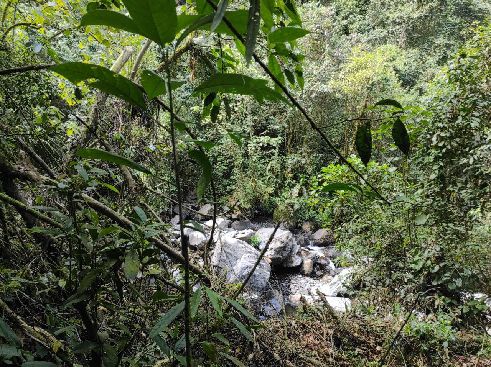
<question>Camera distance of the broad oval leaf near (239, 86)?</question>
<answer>It's roughly 55.0 cm from the lens.</answer>
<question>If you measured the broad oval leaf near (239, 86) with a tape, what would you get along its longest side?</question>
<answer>16.5 cm end to end.</answer>
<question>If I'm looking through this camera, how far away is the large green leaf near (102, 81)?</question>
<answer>It's roughly 54.2 cm from the lens.</answer>
